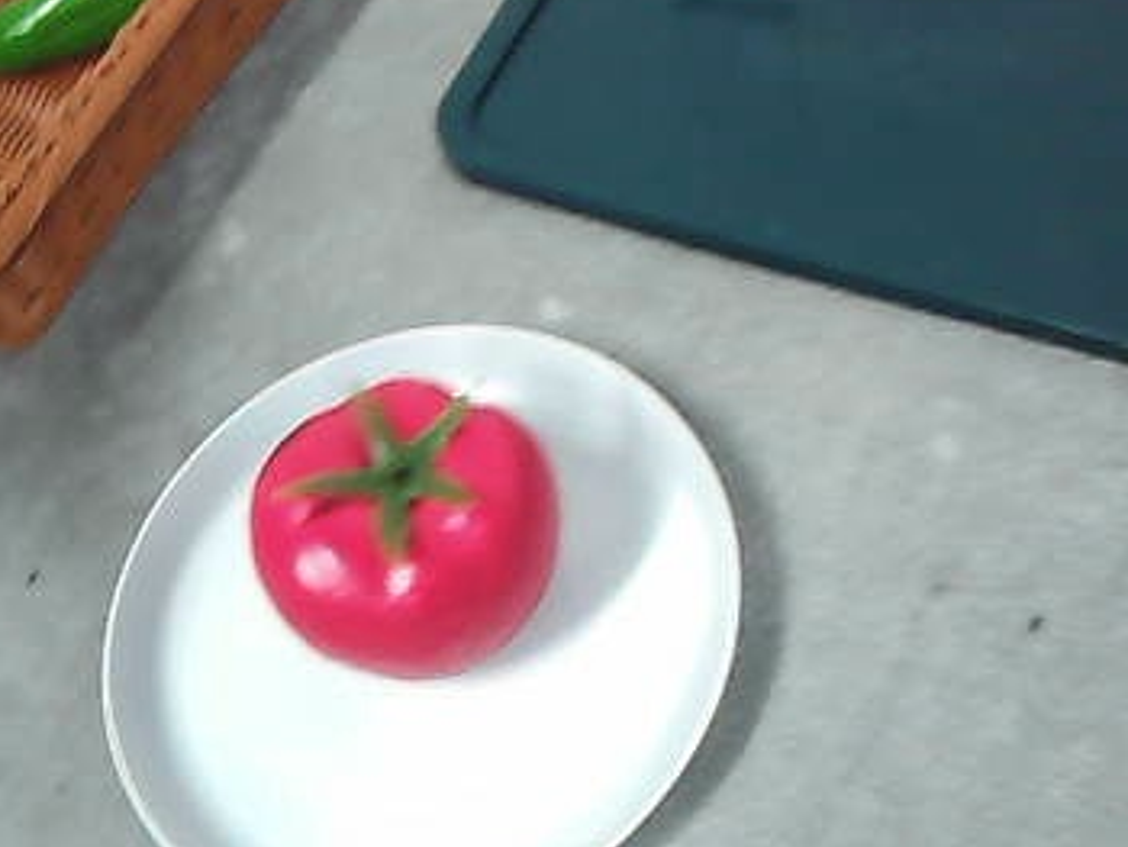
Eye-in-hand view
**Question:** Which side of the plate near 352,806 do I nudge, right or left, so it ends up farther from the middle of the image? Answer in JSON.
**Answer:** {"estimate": "right"}

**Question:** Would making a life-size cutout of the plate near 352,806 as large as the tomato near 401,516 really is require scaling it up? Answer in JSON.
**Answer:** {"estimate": "no"}

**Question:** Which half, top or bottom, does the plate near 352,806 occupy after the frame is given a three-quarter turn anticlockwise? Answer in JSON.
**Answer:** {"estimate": "top"}

